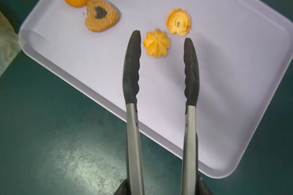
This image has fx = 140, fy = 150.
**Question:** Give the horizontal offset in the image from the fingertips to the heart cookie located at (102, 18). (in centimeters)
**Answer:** 10.2 left

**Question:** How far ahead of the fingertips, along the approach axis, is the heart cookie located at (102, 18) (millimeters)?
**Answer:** 205

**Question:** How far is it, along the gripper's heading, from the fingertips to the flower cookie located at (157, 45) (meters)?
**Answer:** 0.179

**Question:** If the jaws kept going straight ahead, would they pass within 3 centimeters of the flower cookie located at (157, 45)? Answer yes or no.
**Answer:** No

